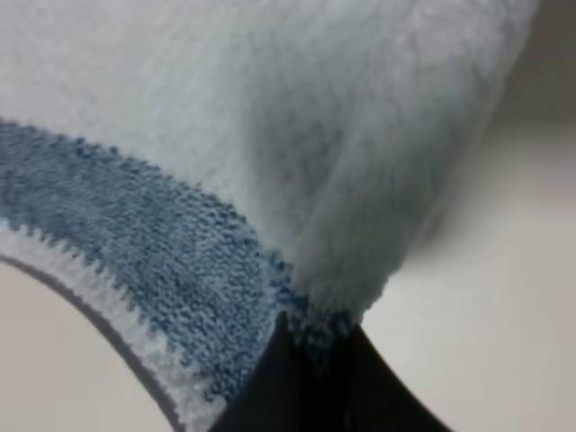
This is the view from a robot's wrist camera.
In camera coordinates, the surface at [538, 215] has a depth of 6.9 in.
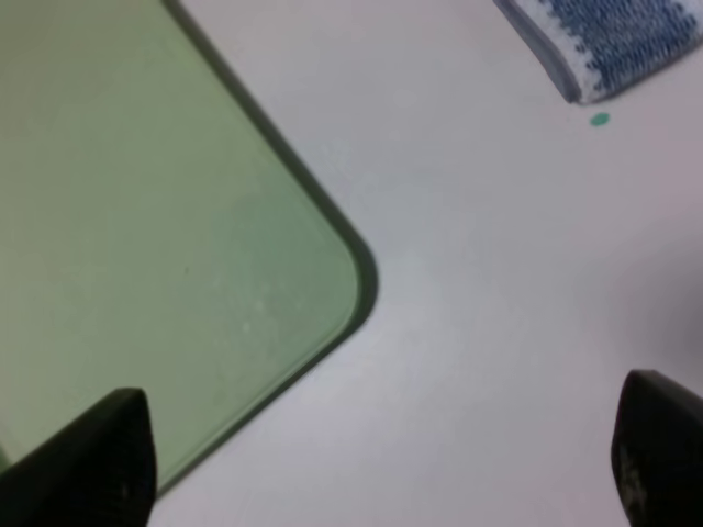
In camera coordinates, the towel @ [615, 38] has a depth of 11.4 in.
